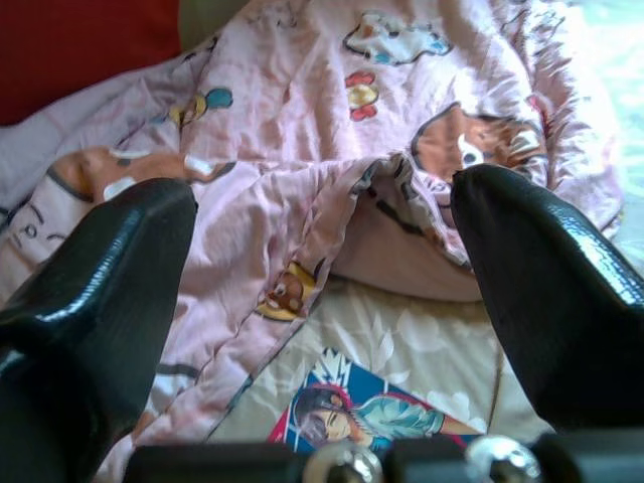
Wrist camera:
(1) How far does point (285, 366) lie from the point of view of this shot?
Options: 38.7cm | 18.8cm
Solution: 38.7cm
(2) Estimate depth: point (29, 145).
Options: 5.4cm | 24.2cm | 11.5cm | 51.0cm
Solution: 51.0cm
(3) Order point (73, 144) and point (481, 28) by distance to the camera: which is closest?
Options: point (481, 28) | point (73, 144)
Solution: point (73, 144)
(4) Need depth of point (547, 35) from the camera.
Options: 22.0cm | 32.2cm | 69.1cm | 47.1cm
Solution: 69.1cm
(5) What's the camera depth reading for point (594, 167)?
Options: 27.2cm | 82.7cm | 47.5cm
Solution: 47.5cm
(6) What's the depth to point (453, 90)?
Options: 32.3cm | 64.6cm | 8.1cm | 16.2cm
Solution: 64.6cm
